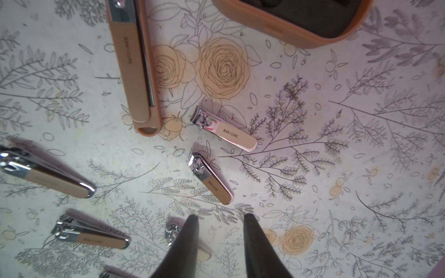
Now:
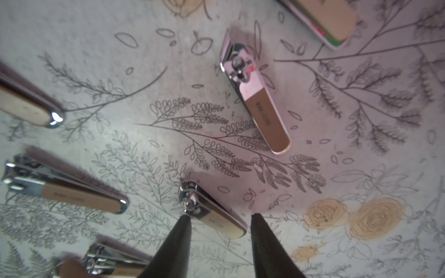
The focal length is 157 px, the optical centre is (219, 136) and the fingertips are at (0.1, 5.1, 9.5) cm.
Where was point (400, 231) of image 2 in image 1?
[316, 247]
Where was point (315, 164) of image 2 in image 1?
[250, 208]
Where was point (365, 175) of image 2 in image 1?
[283, 212]
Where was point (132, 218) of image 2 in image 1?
[132, 251]
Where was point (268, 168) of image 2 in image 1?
[222, 212]
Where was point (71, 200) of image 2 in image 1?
[93, 242]
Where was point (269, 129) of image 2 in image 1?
[218, 193]
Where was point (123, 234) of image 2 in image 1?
[124, 264]
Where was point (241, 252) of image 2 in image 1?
[209, 271]
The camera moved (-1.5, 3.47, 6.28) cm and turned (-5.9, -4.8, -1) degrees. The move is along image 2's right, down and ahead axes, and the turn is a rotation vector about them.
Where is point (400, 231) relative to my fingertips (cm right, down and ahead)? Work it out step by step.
Same point in image 1: (316, 247)
Lens distortion: small
Without the rotation = (316, 247) rotated by (5.9, 4.8, 1) degrees = (326, 231)
Disparity in x = 326 − 400 = -74 px
Pixels from centre = 326 − 219 = 107 px
Depth = (focal length × move right − pixels from centre × move ahead) / disparity = (157 × (-1.5) − 107 × 6.28) / (-74) = (-235.5 − 671.96) / (-74) = -907.46 / (-74) = 12.3 cm
Right of the camera ≈ 14.3 cm
Down from the camera ≈ 7.0 cm
Offset = (right, down, depth) − fingertips = (14.3, 7.0, 12.3) − (0.1, 5.1, 9.5) = (14.2, 1.9, 2.8) cm
Between the fingers? no
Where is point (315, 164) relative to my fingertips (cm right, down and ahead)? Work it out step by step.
Same point in image 1: (250, 208)
Lens distortion: small
Without the rotation = (250, 208) rotated by (5.9, 4.8, 1) degrees = (261, 191)
Disparity in x = 261 − 315 = -54 px
Pixels from centre = 261 − 219 = 42 px
Depth = (focal length × move right − pixels from centre × move ahead) / disparity = (157 × (-1.5) − 42 × 6.28) / (-54) = (-235.5 − 263.76) / (-54) = -499.26 / (-54) = 9.2 cm
Right of the camera ≈ 5.7 cm
Down from the camera ≈ 1.5 cm
Offset = (right, down, depth) − fingertips = (5.7, 1.5, 9.2) − (0.1, 5.1, 9.5) = (5.6, -3.6, -0.3) cm
Between the fingers? no
